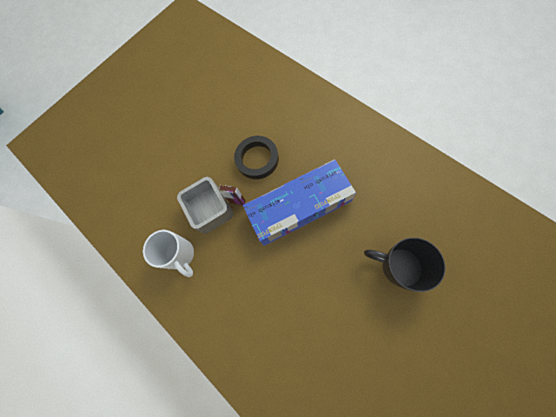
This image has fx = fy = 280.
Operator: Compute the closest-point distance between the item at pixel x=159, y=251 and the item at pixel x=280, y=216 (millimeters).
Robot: 150
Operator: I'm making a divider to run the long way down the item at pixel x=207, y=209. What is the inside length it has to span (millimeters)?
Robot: 87
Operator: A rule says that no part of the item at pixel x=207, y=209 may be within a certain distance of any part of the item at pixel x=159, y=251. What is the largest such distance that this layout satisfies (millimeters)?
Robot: 32
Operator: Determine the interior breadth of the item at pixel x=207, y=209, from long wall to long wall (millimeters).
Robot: 75
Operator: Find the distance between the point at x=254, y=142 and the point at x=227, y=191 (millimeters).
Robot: 175
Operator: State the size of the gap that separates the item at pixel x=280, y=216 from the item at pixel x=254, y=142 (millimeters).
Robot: 62
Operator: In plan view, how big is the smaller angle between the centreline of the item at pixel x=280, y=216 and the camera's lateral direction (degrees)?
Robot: 26
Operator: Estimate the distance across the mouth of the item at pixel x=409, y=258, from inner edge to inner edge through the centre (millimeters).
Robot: 96
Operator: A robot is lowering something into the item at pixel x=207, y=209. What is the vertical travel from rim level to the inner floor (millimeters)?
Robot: 47
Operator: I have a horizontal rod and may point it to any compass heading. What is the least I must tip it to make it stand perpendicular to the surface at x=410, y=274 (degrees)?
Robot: 90
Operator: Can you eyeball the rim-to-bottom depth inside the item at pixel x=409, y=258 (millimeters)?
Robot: 82
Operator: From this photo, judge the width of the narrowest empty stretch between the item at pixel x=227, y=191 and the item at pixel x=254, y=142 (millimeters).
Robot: 58
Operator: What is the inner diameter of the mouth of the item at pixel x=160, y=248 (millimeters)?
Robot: 71
